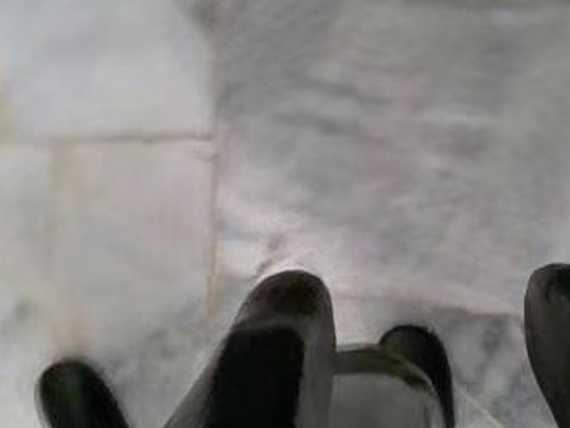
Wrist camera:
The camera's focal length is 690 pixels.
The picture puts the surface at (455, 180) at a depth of 62 cm.
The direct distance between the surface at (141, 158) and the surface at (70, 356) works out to 21 cm.
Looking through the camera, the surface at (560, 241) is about 59 cm away.
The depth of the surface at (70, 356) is 69 cm.
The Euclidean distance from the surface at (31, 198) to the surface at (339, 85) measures 33 cm.
